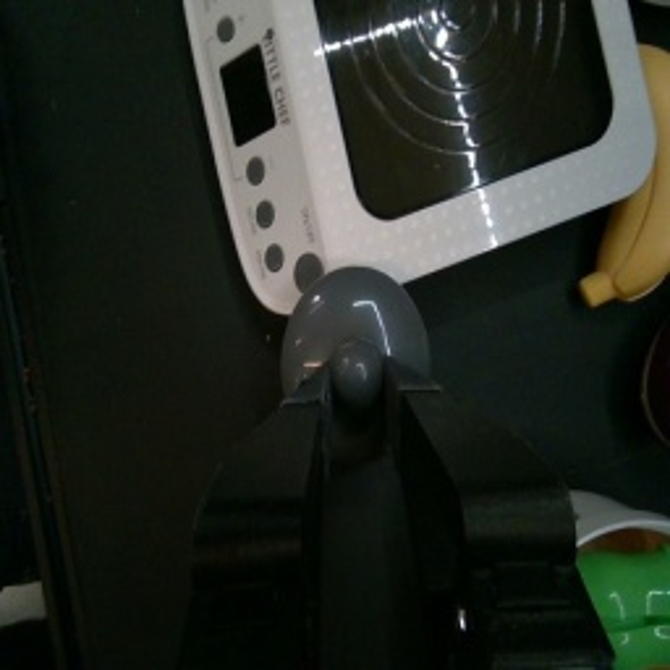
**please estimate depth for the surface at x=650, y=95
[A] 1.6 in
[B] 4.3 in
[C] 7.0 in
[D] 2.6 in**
[C]

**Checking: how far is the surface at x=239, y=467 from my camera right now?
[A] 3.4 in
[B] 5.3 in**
[A]

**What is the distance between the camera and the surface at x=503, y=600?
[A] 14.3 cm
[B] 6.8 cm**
[B]

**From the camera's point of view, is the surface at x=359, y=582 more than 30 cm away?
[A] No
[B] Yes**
[A]

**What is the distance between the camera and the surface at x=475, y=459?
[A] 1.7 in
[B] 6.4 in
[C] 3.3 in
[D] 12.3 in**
[C]

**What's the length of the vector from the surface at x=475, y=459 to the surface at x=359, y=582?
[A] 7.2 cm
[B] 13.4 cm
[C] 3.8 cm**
[B]

